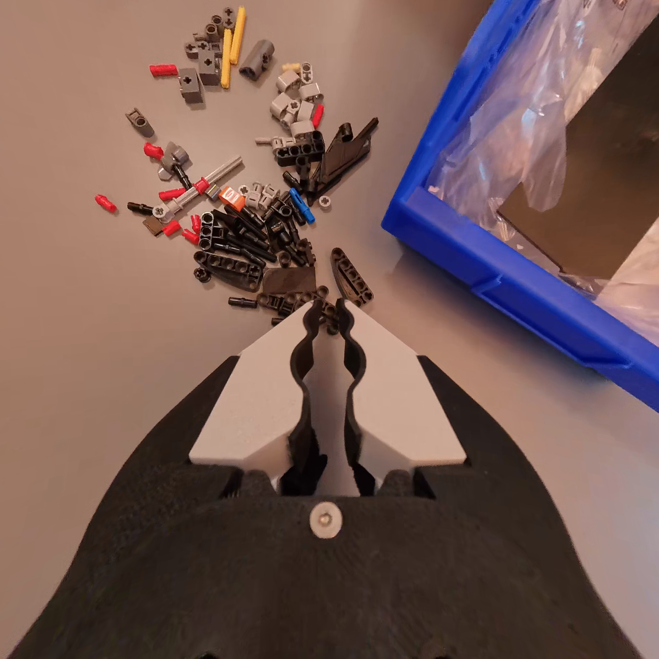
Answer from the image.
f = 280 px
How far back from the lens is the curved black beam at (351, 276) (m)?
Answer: 0.173 m
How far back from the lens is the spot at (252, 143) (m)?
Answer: 0.179 m
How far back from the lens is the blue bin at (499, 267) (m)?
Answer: 0.131 m
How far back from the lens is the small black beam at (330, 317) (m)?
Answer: 0.168 m
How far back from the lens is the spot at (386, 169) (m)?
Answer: 0.186 m
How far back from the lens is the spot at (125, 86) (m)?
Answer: 0.174 m
